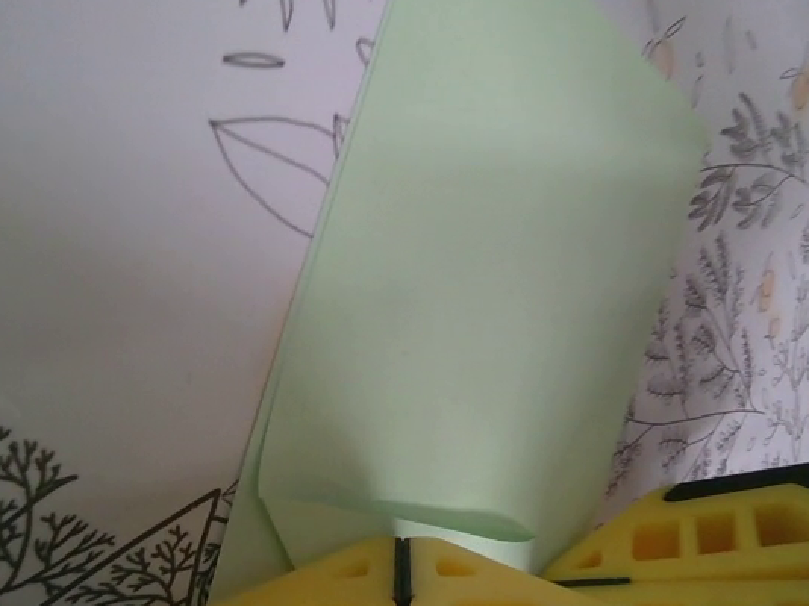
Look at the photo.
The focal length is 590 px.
the pale green paper at column 482, row 287 lateral side - right
the pale green paper at column 482, row 287 z-depth - 103mm
